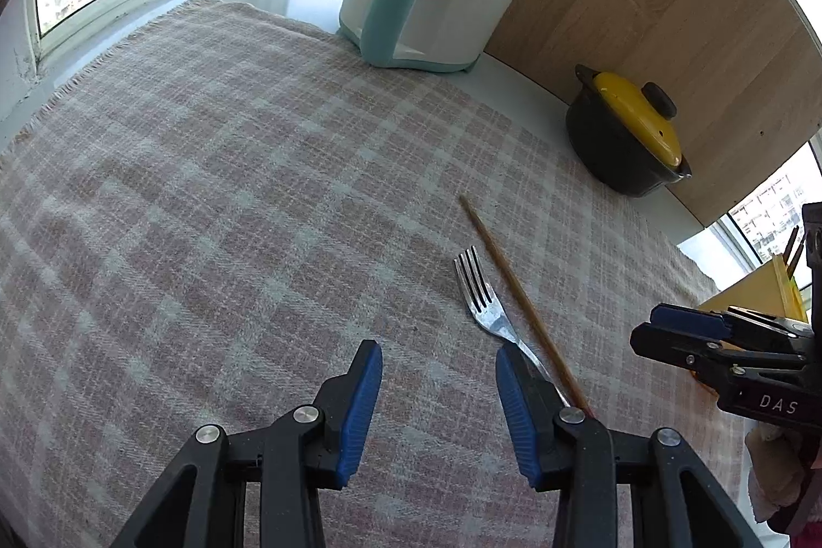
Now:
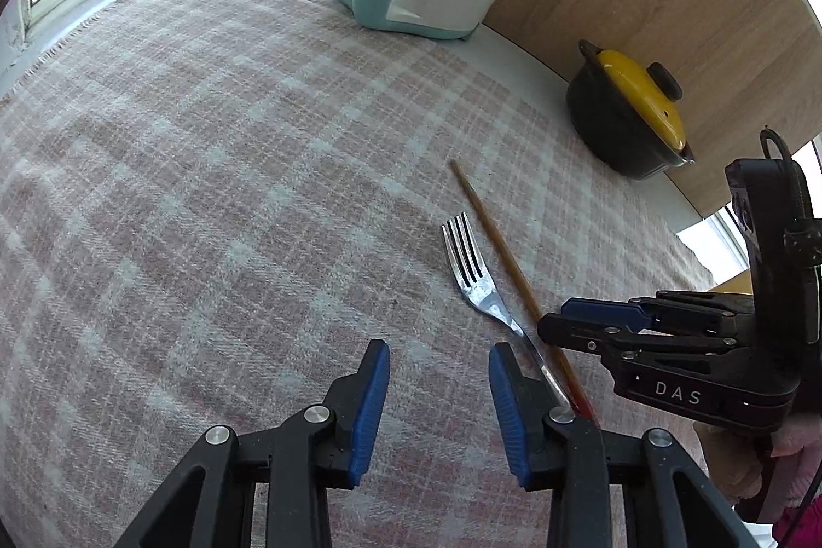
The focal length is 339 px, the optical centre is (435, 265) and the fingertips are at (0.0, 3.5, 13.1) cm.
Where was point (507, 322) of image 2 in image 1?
[515, 342]
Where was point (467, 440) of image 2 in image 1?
[482, 448]
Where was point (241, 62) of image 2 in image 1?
[259, 105]
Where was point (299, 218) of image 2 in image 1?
[326, 257]
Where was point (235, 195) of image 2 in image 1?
[267, 237]
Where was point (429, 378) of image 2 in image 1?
[447, 394]
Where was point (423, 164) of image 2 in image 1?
[434, 201]
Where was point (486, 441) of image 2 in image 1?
[499, 448]
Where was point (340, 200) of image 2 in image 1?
[362, 238]
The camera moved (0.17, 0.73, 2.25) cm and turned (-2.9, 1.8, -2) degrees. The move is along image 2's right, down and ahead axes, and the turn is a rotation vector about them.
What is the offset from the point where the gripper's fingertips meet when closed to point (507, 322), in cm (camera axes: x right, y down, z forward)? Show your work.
Match in image 1: (515, 342)
Lens distortion: small
Corrected for the turn = (515, 342) rotated by (2.9, -1.8, 2) degrees = (501, 326)
Parallax in x = 501 - 507 = -6 px, too small to triangulate
Depth by eye: about 18.6 cm
Right of the camera = (x - centre x) * depth / focal length = (507 - 435) * 18.6 / 339 = 4.0 cm
Down from the camera = (y - centre y) * depth / focal length = (322 - 265) * 18.6 / 339 = 3.1 cm
From the fingertips = (right, down, depth) - fingertips = (4.0, 3.1, 18.6) - (0.0, 3.5, 13.1) = (4.0, -0.4, 5.5) cm
Is that point where the fingertips would close? no
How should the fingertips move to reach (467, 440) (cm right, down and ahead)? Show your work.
Match in image 1: (482, 448)
Lens distortion: too large to triangulate
Depth by eye: about 15.3 cm
Right of the camera: about 1.6 cm
Down from the camera: about 8.8 cm
From the fingertips = (right, down, depth) - fingertips = (1.6, 8.8, 15.3) - (0.0, 3.5, 13.1) = (1.6, 5.3, 2.2) cm
Is that point where the fingertips would close? no
